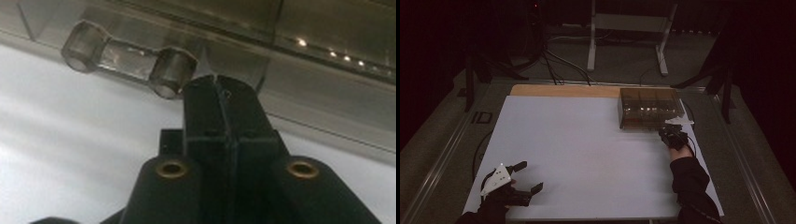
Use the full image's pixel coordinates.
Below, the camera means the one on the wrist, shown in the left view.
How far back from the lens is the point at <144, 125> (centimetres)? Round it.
That's 15 cm.
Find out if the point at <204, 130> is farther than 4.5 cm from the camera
Yes
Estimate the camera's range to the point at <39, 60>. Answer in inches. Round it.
About 6 in.
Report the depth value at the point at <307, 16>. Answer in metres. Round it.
Roughly 0.17 m from the viewpoint.
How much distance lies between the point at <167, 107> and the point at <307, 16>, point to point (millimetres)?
It's about 73 mm.
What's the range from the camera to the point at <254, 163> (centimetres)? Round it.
I'd say 8 cm.
